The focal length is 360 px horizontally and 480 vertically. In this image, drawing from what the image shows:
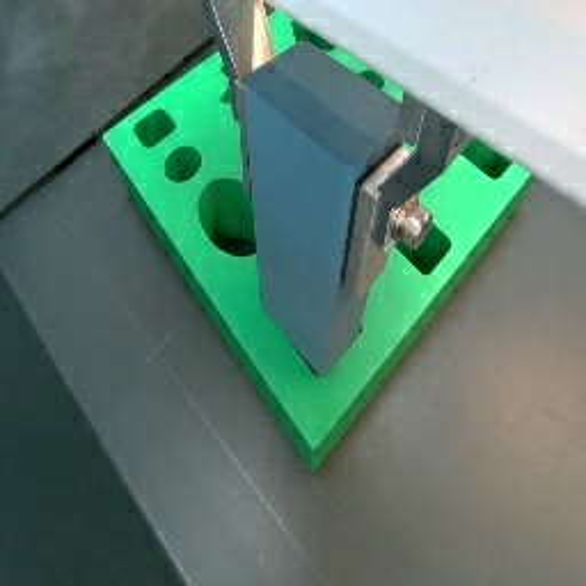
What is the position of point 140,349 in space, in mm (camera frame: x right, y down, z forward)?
(-102, 28, 251)

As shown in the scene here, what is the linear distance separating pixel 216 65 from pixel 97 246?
14.7 centimetres

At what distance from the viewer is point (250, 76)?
0.411ft

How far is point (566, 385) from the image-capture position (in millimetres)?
226

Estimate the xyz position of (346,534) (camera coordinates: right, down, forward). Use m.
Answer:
(0.034, 0.101, 0.200)

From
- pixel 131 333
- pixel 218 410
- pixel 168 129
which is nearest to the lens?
pixel 218 410

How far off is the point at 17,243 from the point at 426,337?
32.7 centimetres

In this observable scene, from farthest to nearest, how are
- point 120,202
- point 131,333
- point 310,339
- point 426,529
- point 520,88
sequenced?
1. point 120,202
2. point 131,333
3. point 426,529
4. point 310,339
5. point 520,88

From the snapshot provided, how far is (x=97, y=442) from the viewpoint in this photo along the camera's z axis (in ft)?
0.733

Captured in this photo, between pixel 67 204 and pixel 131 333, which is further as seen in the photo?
pixel 67 204

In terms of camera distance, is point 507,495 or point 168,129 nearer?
point 507,495

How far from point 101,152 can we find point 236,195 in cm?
16.6

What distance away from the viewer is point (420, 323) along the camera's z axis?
21.1cm

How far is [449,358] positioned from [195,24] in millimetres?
343

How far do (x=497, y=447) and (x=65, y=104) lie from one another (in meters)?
0.395

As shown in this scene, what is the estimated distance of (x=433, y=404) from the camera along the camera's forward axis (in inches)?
8.90

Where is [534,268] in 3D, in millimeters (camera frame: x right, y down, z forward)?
(182, -15, 260)

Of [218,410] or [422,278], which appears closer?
[422,278]

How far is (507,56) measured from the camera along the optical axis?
0.062 metres

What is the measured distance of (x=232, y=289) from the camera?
208mm

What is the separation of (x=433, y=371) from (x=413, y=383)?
15mm

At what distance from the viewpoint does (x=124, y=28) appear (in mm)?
337

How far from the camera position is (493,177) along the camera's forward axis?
267mm
